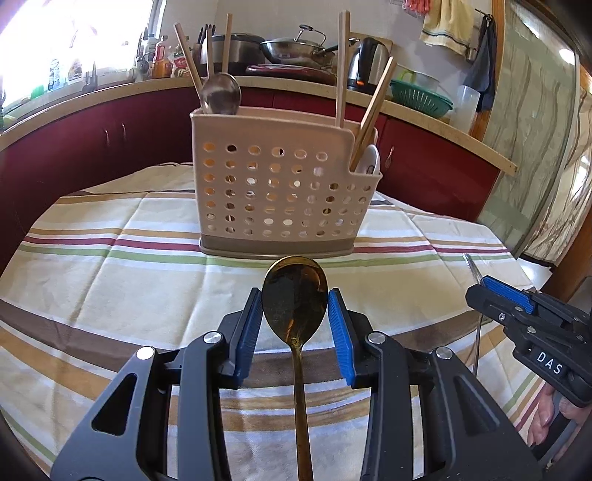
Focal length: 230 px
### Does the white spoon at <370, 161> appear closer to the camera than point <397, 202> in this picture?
yes

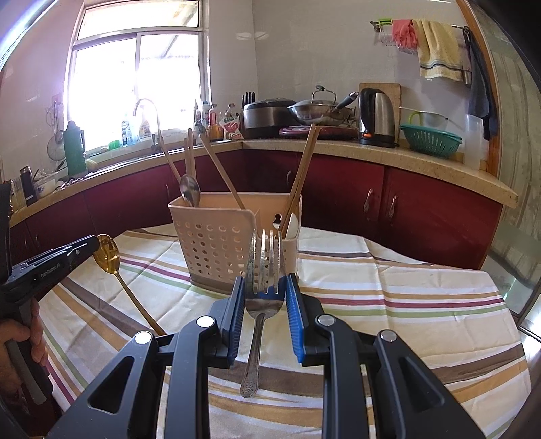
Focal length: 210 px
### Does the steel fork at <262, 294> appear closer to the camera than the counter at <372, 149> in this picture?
yes

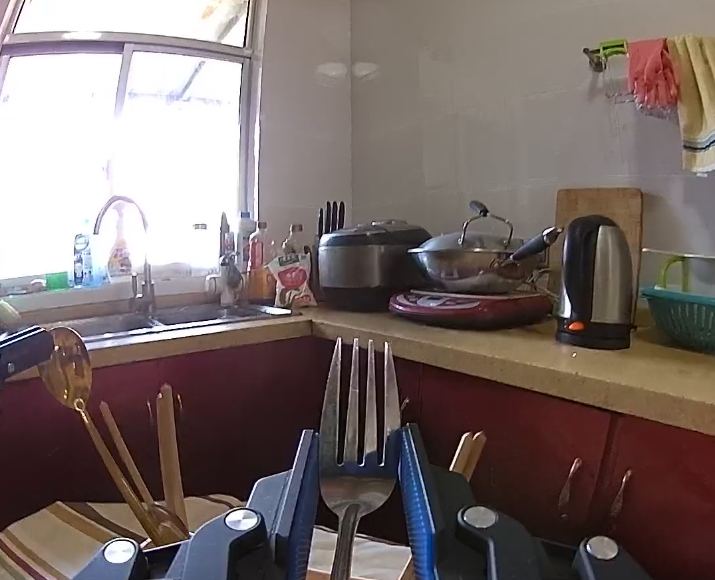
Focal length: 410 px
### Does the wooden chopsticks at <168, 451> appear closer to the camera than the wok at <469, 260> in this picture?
yes

